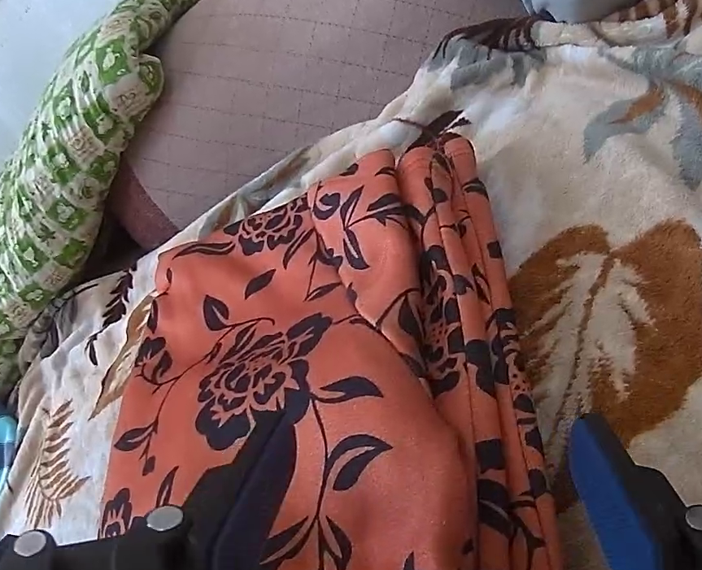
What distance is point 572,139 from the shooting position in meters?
0.256

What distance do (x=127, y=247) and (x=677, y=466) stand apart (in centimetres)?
63.6

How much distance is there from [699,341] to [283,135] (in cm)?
42.1

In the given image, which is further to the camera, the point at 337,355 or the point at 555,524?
the point at 337,355

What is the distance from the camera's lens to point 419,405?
6.17 inches

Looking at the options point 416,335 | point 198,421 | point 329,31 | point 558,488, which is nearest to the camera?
point 558,488

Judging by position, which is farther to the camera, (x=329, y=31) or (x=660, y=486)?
(x=329, y=31)

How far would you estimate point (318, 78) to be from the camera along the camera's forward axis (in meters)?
0.445

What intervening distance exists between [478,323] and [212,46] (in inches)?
16.70

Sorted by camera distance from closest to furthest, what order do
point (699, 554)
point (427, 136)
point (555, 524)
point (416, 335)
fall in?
point (699, 554) < point (555, 524) < point (416, 335) < point (427, 136)

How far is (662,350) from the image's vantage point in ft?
0.526

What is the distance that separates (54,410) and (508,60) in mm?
574

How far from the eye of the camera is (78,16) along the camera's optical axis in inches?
26.38

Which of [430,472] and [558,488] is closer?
[430,472]

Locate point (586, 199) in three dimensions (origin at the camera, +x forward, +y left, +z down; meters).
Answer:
(0.233, -0.119, -0.044)

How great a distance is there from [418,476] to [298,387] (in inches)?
2.68

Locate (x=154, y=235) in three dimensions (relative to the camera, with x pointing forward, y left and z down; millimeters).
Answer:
(569, 239, -58)

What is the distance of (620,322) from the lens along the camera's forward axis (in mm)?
179

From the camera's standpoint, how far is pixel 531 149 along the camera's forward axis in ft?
0.893

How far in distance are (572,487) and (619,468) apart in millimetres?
84

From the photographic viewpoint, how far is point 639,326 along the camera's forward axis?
0.569 feet

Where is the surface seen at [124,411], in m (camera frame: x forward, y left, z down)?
(0.266, 0.135, 0.072)

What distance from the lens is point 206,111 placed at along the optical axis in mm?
477
